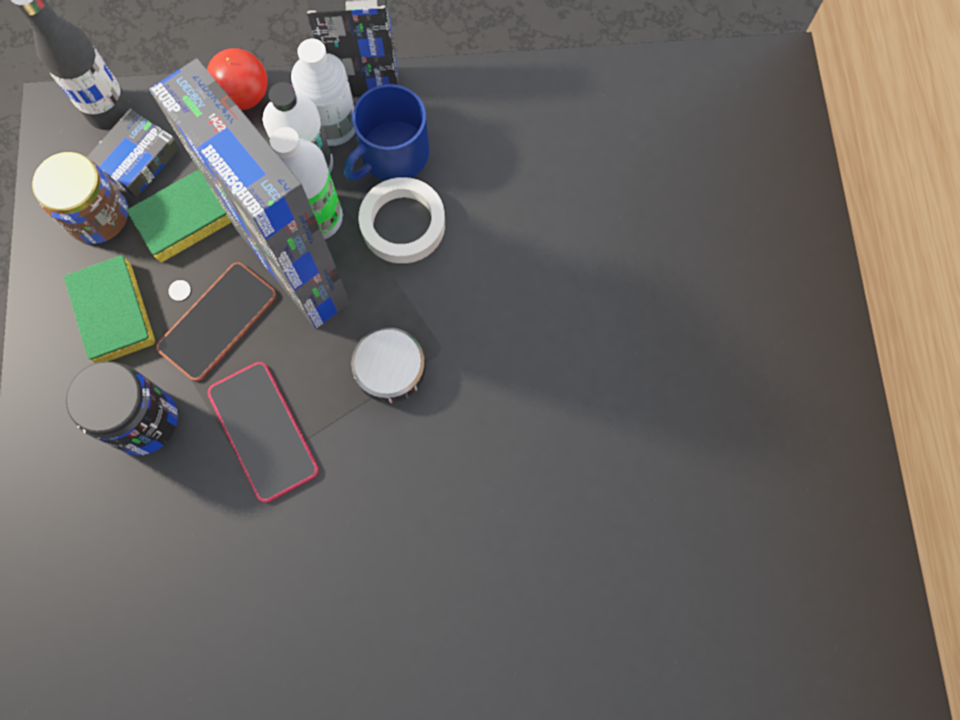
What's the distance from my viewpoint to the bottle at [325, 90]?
106.6 centimetres
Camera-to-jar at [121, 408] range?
95.5 centimetres
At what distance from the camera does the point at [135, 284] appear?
111.2 centimetres
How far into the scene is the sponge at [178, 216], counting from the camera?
111.7 centimetres
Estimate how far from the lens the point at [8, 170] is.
203.1 centimetres
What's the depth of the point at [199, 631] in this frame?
100.9 centimetres
